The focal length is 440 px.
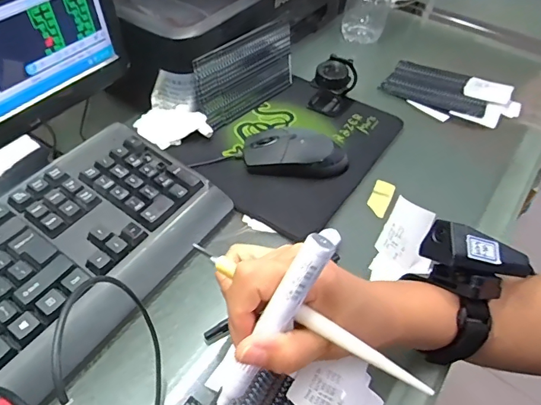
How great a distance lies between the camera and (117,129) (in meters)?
0.45

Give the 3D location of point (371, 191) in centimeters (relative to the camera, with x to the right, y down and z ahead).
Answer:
(10.6, -1.2, 47.2)

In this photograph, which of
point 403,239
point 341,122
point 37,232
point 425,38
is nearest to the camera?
point 37,232

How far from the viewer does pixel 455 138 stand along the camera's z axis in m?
0.56

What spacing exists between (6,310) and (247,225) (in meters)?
0.22

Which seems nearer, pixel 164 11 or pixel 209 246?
pixel 209 246

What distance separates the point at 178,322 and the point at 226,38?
12.49 inches

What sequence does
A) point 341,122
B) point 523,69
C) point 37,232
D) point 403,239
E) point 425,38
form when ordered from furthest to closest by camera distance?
point 425,38 > point 523,69 > point 341,122 > point 403,239 > point 37,232

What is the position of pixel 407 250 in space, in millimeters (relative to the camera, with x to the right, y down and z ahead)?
(120, 42, 396)

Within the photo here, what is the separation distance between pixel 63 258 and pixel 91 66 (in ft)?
0.68

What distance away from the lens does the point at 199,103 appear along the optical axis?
492mm

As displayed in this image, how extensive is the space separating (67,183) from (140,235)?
88mm

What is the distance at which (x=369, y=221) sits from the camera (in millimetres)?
450

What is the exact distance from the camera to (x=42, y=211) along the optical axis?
366mm

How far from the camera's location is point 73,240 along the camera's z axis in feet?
1.18

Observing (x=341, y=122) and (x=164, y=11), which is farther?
(x=341, y=122)

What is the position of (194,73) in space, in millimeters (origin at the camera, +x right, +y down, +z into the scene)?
(-82, -140, 465)

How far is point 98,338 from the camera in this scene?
334 millimetres

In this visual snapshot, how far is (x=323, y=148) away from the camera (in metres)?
0.48

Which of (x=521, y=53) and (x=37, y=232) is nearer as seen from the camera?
(x=37, y=232)

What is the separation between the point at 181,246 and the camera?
1.282 ft

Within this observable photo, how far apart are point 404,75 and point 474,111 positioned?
0.368 ft

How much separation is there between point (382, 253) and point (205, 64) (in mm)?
269
